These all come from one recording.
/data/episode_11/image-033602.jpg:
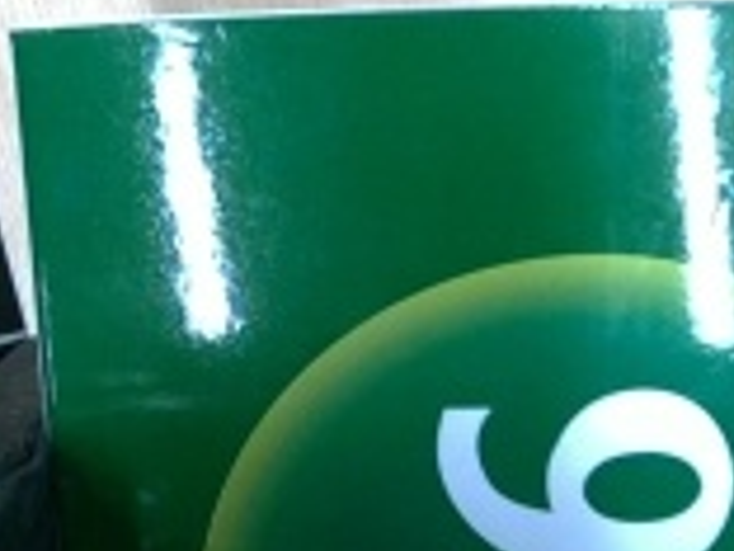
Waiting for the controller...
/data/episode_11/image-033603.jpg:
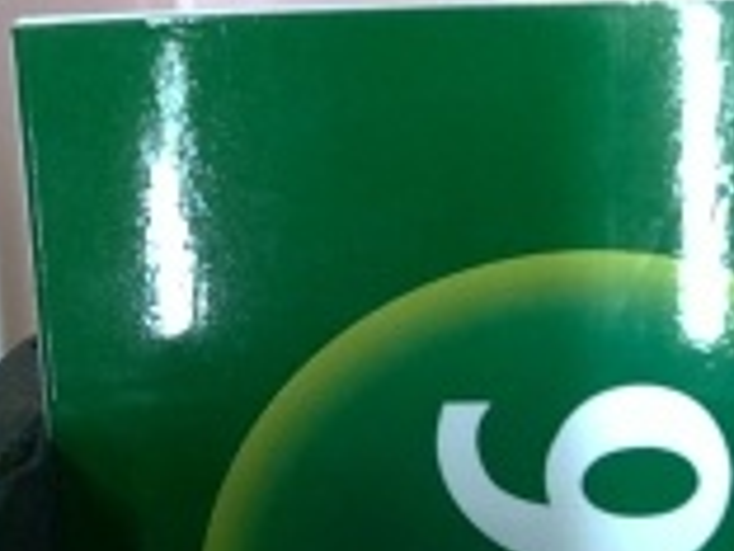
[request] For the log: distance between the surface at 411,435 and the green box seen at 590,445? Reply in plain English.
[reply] About 1.3 cm.
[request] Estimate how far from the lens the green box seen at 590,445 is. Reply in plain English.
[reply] About 7.1 cm from the camera.
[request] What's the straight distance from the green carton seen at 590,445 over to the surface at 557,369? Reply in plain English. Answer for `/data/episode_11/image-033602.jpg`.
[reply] About 0.6 cm, straight-line.
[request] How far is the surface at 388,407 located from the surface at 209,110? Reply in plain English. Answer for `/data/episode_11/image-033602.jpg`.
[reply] Close to 2.4 cm.
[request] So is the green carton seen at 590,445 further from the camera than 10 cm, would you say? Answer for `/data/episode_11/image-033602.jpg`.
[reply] no
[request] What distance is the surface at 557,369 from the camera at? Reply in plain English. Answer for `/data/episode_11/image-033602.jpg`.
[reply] That's 7.0 cm.
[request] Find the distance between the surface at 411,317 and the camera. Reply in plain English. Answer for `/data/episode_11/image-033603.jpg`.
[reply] Close to 7.1 cm.
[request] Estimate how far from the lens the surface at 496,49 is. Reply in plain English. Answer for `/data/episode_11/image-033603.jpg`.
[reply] 6.7 cm or so.
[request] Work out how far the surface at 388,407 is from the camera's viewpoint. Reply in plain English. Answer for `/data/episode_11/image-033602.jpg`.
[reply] 7.1 cm or so.
